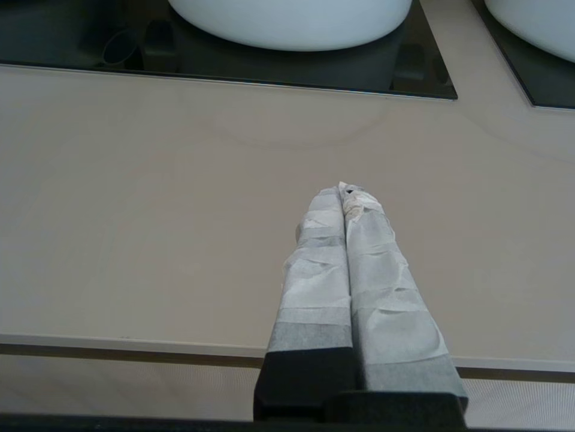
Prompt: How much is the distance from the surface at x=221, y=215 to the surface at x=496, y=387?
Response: Roughly 219 millimeters.

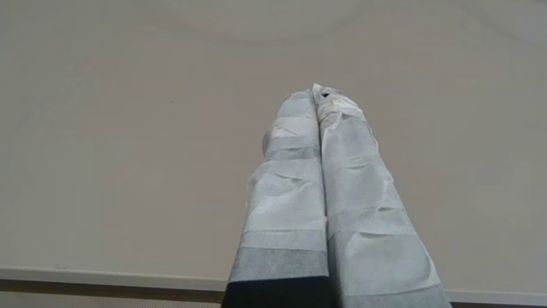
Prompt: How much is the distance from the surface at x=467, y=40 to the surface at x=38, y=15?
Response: Roughly 333 millimeters.

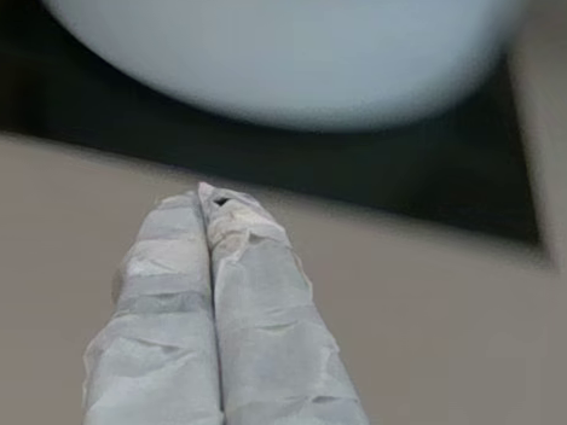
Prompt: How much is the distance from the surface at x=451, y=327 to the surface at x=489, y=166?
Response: Roughly 128 millimeters.

